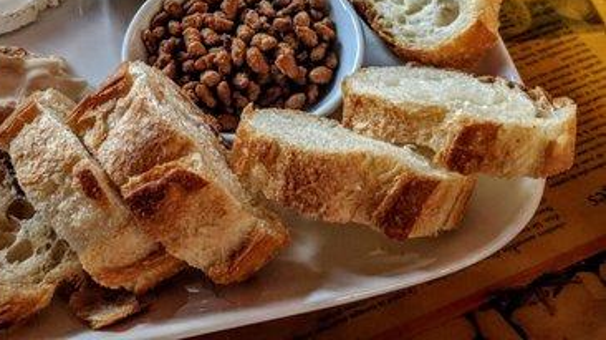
Q1. What is the real-world size of the crusty bread crust at pixel (x=350, y=184) at its longest? In centimetres, please. Return JSON.
A1. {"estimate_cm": 8.9}

Q2. At what distance from the camera does the crusty bread crust at pixel (x=350, y=184) appear? In centimetres, please. Return JSON.
A2. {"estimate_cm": 52.9}

